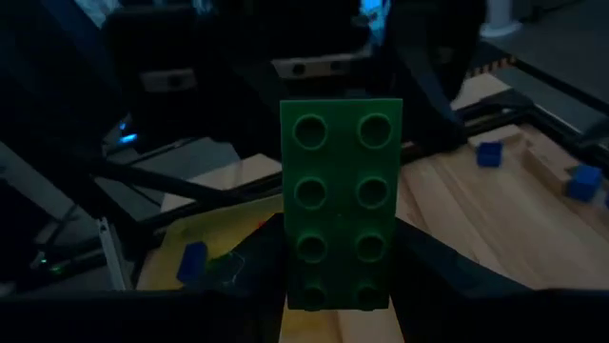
Could you estimate how far point (58, 232) is from the camera?
240.9 centimetres
Determine whether point (500, 99) or point (365, 239) is closer to the camera.
Point (365, 239)
Given point (214, 210) and point (457, 265), return the one closer to the camera.
Point (457, 265)
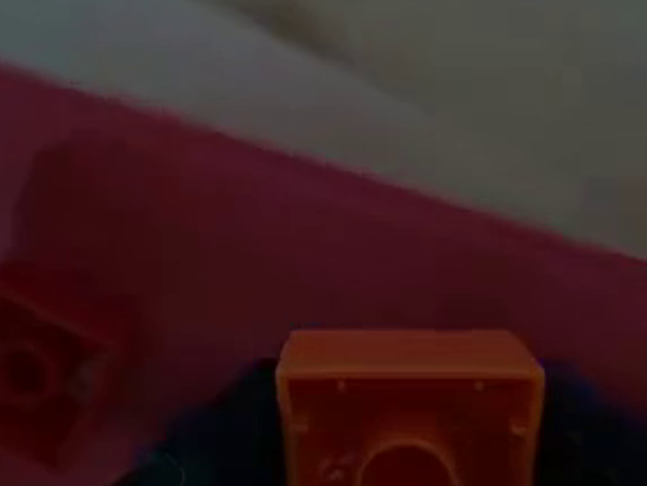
Could you estimate how far point (584, 165) is from the camera?
16.2 centimetres
Determine whether point (146, 320) or point (185, 466) is closer to the camera.
Point (185, 466)
Given point (411, 370) and point (290, 147), return the one closer to the camera.
Point (411, 370)
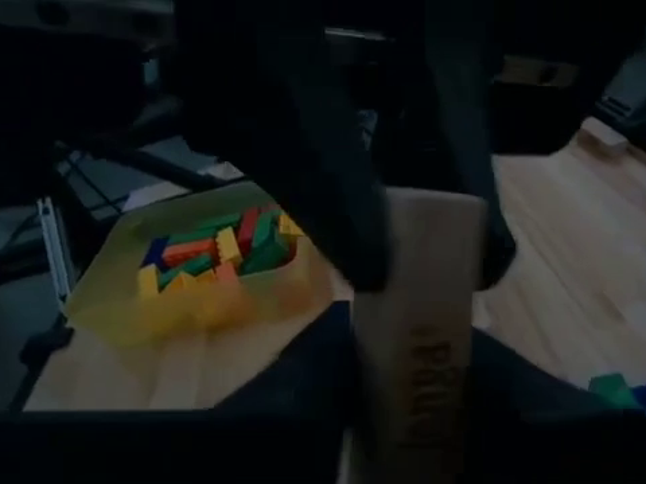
Could you estimate how far point (370, 30) is from the camera?
12.2 centimetres
Determine whether point (272, 26) or point (2, 250) is closer to the camera.
Point (272, 26)
Given point (447, 260) and point (97, 319), return the one closer to the camera.
Point (447, 260)
